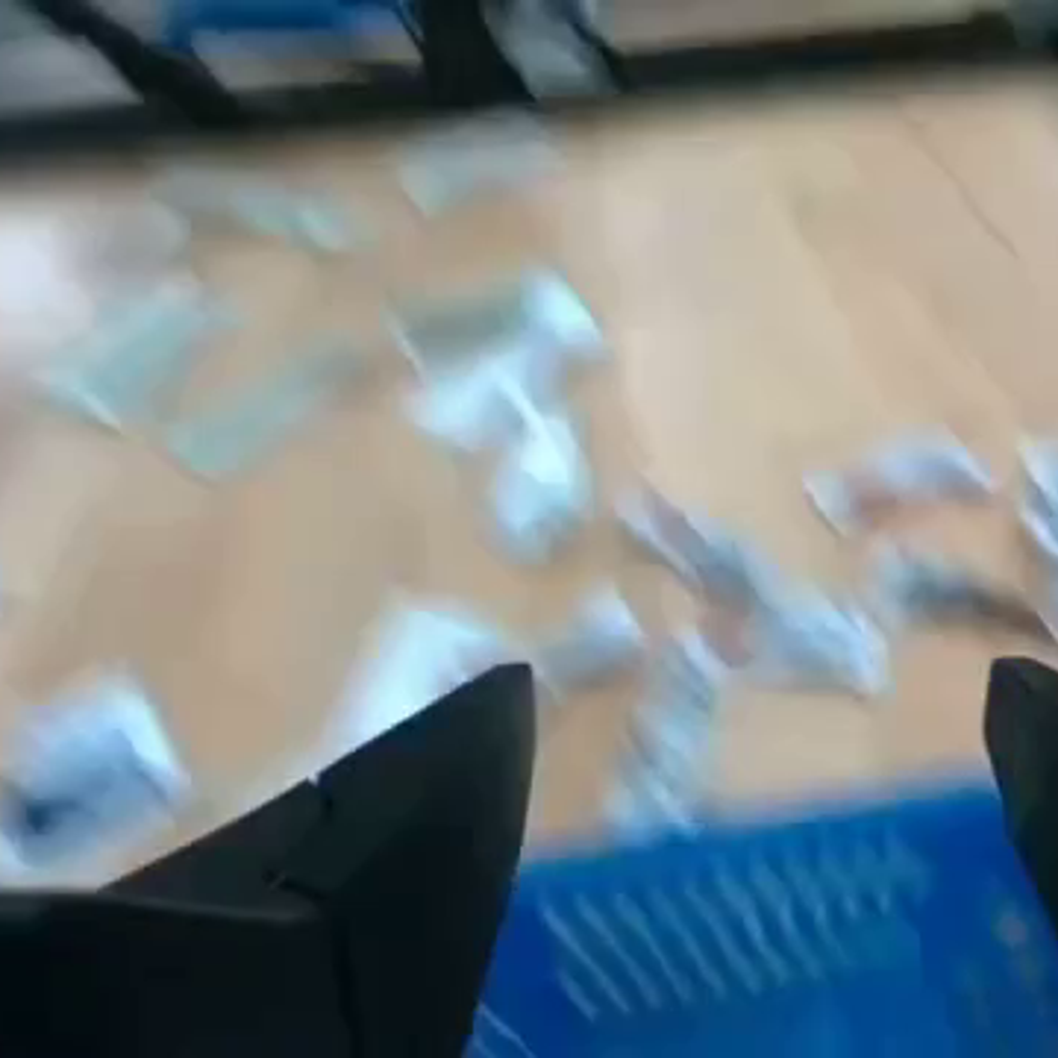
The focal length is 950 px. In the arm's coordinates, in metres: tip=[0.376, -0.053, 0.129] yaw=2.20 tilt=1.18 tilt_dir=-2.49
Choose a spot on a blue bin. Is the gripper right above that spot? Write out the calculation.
Blue bin: pixel (827, 936)
Spot straight below the gripper: below the picture
Error right in the picture ≈ 0.018 m
Error up in the picture ≈ 0.021 m
Picture right, in the arm's axes = (cos(yaw), sin(yaw)) = (cos(2.20), sin(2.20)) = (-0.589, 0.808)
Picture up, in the arm's axes = (-sin(yaw), cos(yaw)) = (-0.808, -0.589)
Move = error right × picture right + error up × picture up = 0.018 × (-0.589, 0.808) + 0.021 × (-0.808, -0.589) = (-0.028, 0.002) m
New position = tip + move = (0.376, -0.053) + (-0.028, 0.002) = (0.348, -0.051) m
Length of the move = √((-0.028)² + 0.002²) = 0.028 m
Lined up (within 0.02 m)? 0.028 ≥ 0.02, so no
